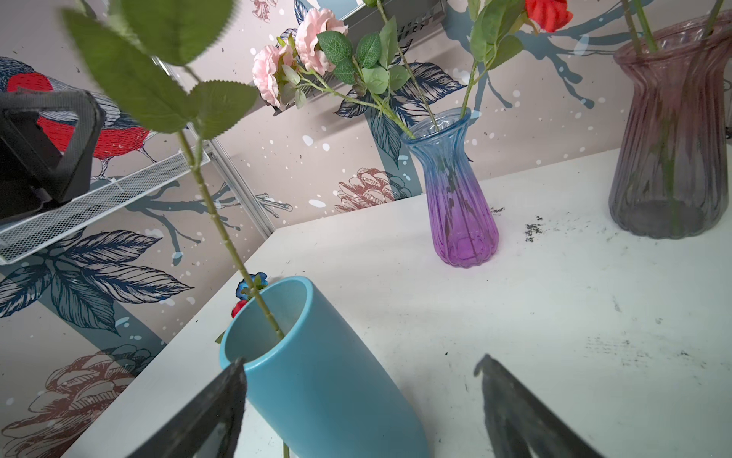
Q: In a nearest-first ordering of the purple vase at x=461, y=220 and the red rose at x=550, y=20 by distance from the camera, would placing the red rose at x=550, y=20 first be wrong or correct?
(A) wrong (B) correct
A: B
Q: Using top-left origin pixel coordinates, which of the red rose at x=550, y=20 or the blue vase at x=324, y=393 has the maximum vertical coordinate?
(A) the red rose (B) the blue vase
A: B
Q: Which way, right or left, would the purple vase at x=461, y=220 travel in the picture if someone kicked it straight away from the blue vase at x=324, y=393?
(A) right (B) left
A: A
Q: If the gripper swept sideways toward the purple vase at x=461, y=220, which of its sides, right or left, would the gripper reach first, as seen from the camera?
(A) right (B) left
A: B
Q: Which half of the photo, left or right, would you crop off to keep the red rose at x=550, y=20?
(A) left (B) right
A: A
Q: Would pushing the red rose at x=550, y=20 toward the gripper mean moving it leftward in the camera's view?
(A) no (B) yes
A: B
